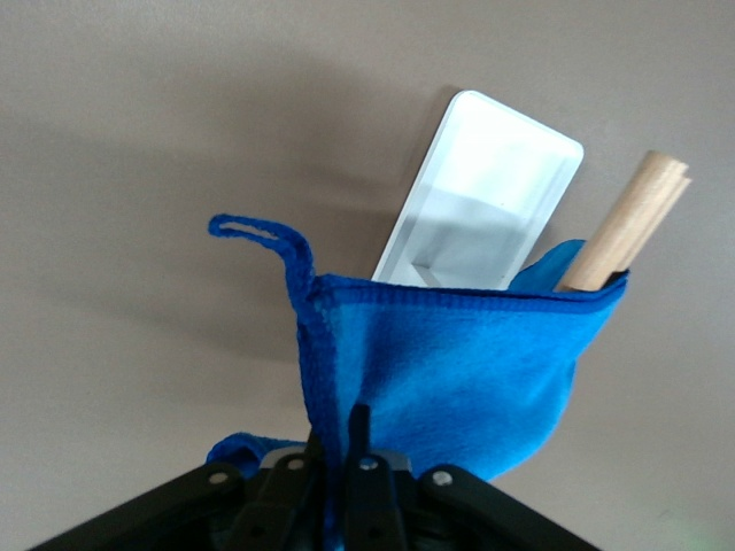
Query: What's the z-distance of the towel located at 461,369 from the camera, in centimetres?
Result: About 16.8 centimetres from the camera.
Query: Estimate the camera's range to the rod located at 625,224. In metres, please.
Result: About 0.183 metres from the camera.
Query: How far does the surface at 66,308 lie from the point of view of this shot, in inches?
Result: I'd say 10.9 inches.
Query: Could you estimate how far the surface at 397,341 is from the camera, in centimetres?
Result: 15.2 centimetres from the camera.
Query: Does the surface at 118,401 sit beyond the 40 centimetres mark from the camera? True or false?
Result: false
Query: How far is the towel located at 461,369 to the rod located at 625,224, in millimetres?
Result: The distance is about 92 millimetres.
